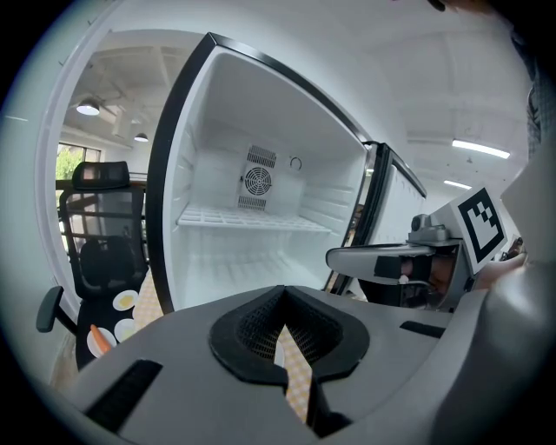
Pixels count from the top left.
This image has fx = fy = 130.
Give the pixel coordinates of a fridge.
(x=261, y=201)
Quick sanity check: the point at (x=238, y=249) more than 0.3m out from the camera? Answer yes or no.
Yes
